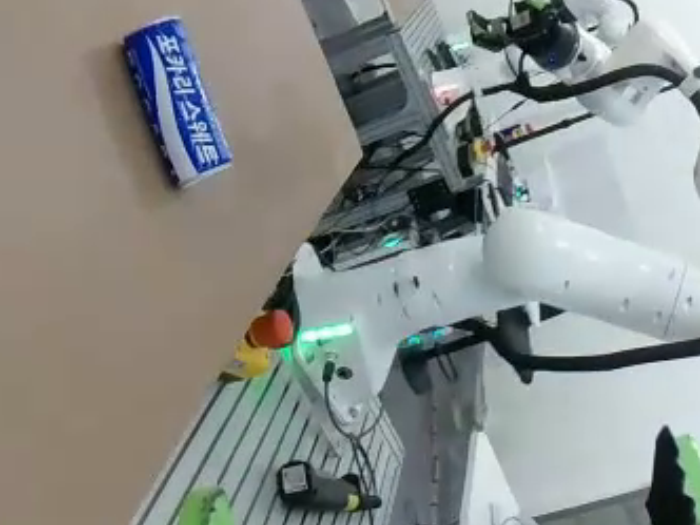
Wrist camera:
In camera coordinates, point [677, 154] has a depth of 14.0 ft.
Along the camera's viewing axis, point [694, 304] is 2.8 ft out.
The can at [178, 104] appears at a camera distance of 1.9 ft.
Seen from the camera, point [57, 64] lies at a depth of 1.7 ft.
The 3D distance between the can at [178, 104] and point [677, 154] comes to 14.0 ft.
